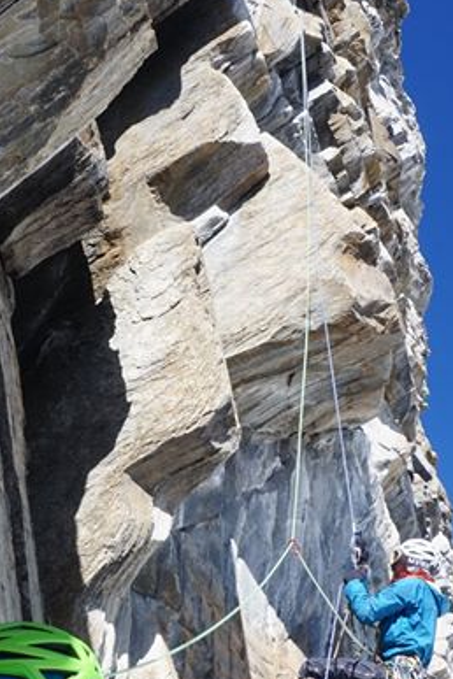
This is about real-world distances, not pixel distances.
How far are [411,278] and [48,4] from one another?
23.6 metres

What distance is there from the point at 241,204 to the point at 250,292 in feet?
3.83

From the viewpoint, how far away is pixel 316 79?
56.5ft

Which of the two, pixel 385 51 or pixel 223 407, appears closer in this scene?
pixel 223 407

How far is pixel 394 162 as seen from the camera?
24.0 m

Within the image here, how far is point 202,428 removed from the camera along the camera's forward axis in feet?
30.4

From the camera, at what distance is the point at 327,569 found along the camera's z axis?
52.4ft

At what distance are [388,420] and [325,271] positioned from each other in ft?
41.6

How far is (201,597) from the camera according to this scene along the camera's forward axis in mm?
11421

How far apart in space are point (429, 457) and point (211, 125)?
1838cm

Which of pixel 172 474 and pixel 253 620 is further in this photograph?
pixel 253 620

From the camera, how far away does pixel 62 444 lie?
8963mm

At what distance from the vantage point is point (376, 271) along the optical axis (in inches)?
485

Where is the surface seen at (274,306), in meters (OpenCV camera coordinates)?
(0.41, -0.28, 11.55)

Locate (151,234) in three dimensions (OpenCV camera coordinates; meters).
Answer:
(-0.60, -0.83, 10.77)

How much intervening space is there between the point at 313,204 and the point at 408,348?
47.5 feet

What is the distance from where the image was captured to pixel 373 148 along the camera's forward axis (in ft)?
60.3

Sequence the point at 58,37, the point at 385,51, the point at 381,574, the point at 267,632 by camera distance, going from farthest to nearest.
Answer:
the point at 385,51
the point at 381,574
the point at 267,632
the point at 58,37

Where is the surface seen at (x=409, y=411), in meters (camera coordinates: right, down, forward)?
(3.68, 1.46, 26.98)

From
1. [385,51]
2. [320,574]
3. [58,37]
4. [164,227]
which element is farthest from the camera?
[385,51]

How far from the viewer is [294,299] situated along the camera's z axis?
37.7ft

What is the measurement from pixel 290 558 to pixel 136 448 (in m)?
5.86

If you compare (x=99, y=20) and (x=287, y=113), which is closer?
(x=99, y=20)
